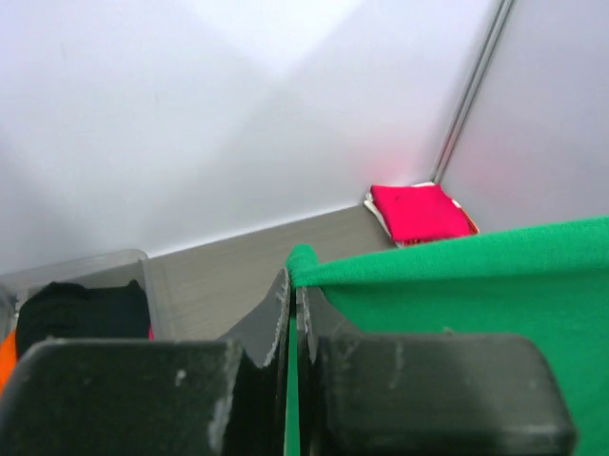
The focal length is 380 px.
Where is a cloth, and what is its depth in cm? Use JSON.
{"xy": [67, 311], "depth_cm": 70.9}
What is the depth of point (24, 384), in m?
0.031
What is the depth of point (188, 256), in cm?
91.6
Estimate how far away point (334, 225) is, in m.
1.041
